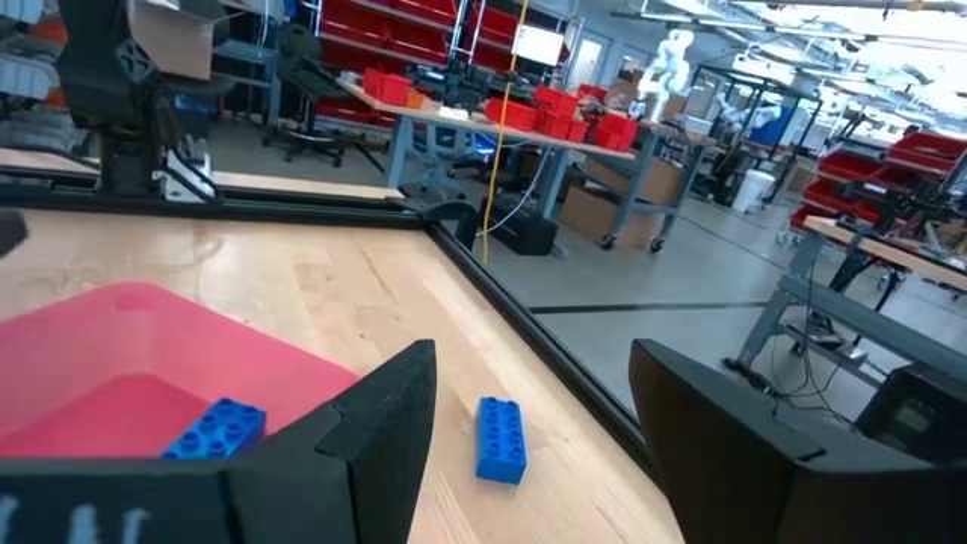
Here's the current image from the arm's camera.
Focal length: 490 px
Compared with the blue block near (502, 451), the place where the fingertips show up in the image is higher.
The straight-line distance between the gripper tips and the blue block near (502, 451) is 249mm.
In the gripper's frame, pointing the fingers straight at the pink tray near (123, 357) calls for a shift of 254mm left and 110mm down.
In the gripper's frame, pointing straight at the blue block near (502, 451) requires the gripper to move down.
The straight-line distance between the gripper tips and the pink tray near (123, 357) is 335mm.
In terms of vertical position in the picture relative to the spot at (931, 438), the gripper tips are further up.
